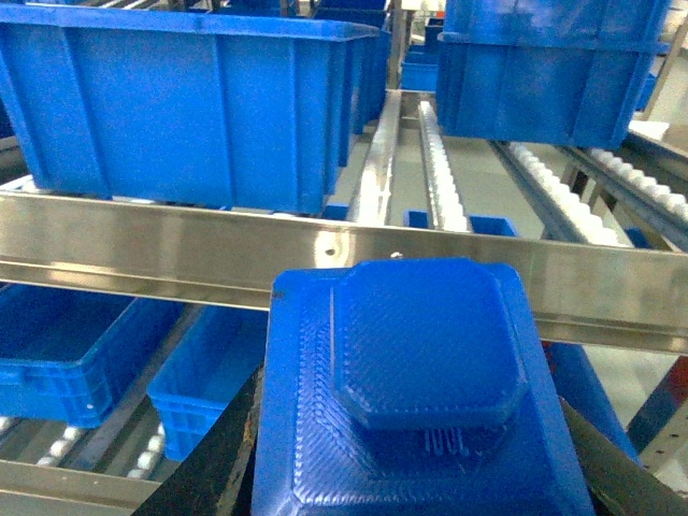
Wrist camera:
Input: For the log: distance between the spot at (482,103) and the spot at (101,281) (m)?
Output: 0.664 metres
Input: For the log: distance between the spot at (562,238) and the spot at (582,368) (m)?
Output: 0.447 metres
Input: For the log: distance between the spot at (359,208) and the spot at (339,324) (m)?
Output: 0.341 metres
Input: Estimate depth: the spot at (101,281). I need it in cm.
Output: 41.9 centimetres
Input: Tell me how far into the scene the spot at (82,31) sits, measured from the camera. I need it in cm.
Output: 35.6 centimetres
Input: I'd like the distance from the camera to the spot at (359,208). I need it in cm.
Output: 40.1 centimetres
